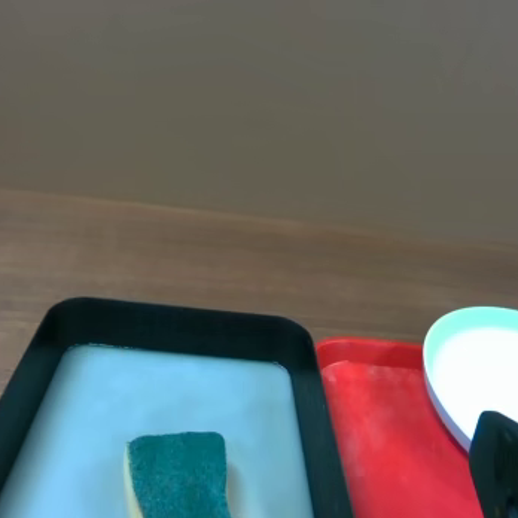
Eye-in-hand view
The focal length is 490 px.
Q: How far across, left or right, is the small black-rimmed tray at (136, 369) from the jaws? Use a full sentence.
A: Centering the tool tip on the small black-rimmed tray calls for a sideways translation of 69 mm left.
Q: Determine whether the sponge is positioned to the right of the gripper in the frame.
A: no
Q: how far ahead of the gripper tips is the sponge along its axis
Use a full sentence.
A: Ignoring sideways offset, the sponge is ahead of the fingertips along the gripper's pointing direction by 111 mm.
Q: Find how much the sponge is above or below the end effector axis, per the wrist camera. Use a full sentence.
A: From the hand camera's perspective, the sponge is offset from the gripper centerline by 130 mm down.
Q: Given the gripper's current pointing direction, how far ahead of the fingertips is the small black-rimmed tray? Use a full sentence.
A: Ignoring sideways offset, the small black-rimmed tray is ahead of the fingertips along the gripper's pointing direction by 209 mm.
